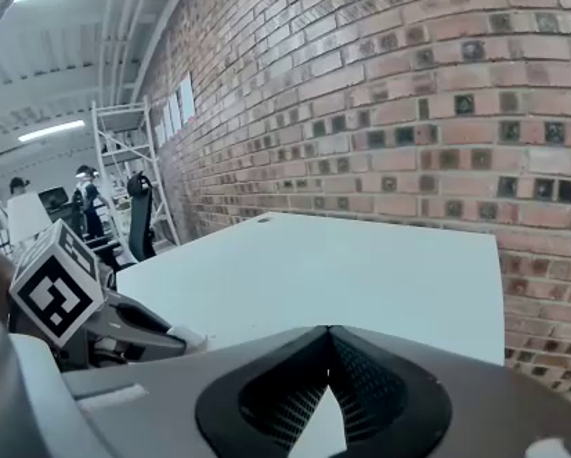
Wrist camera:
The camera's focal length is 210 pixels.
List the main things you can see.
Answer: There is a white table, a brick wall, gripper parts, a cube with black-and-white markers, a metal rack, a ceiling light and an office chair.
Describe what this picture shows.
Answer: A gripper's camera looks across a bare white tabletop beside a brick wall, with a second gripper-like device bearing a marker cube on the left and a busy room behind it.
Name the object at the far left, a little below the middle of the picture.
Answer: It is a cube with black-and-white square marker patterns on its faces.
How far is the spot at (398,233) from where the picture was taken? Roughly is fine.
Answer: 45 centimetres
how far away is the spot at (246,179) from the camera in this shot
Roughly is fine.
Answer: 99 centimetres
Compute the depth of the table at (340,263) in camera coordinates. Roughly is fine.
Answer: 39 centimetres
